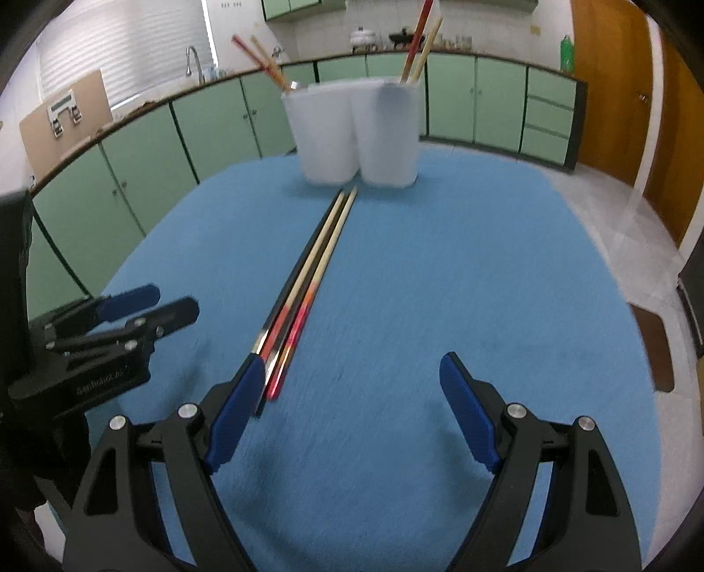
Measured from the camera, the point at (225, 111) is 120.3 cm away.
The point at (151, 209) and the point at (455, 106) differ in depth, and the closer of them is the point at (151, 209).
Measured point to point, the point at (151, 209) and the point at (225, 111) are 70.9 cm apart.
For the point at (272, 202) versus the point at (473, 331), the deeper object is the point at (272, 202).
